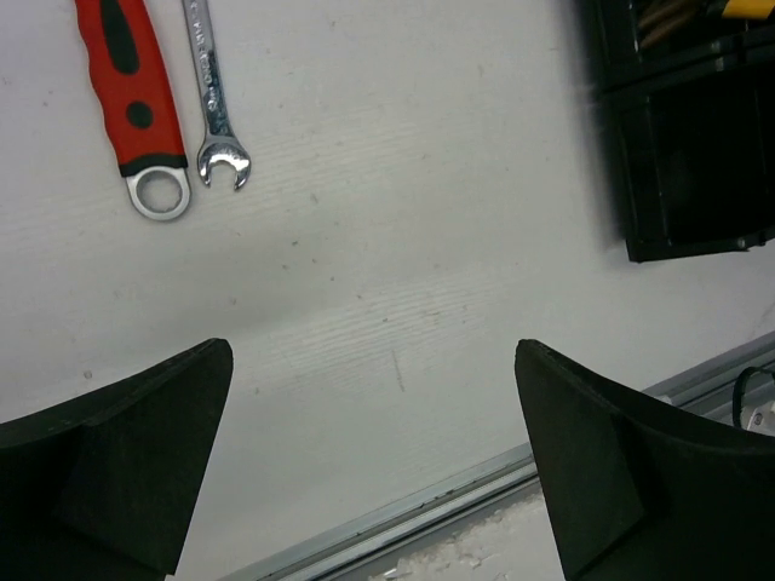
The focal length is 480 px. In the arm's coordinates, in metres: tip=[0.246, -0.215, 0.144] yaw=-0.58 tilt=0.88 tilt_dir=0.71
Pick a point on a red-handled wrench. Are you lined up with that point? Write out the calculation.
Red-handled wrench: at (127, 72)
Going straight down, the gripper lands at: (305, 312)
Gap right in the picture ~ -0.091 m
Gap up in the picture ~ 0.126 m
Picture right, in the arm's axes = (cos(yaw), sin(yaw)) = (cos(-0.58), sin(-0.58)) = (0.836, -0.548)
Picture up, in the arm's axes = (-sin(yaw), cos(yaw)) = (0.548, 0.836)
Move = gap right * picture right + gap up * picture up = -0.091 * (0.836, -0.548) + 0.126 * (0.548, 0.836) = (-0.007, 0.155) m
Target = tip + move = (0.246, -0.215) + (-0.007, 0.155) = (0.239, -0.060) m
Distance to move = sqrt((-0.007)**2 + 0.155**2) = 0.155 m
Lined up (within 0.02 m)? 0.155 >= 0.02, so no
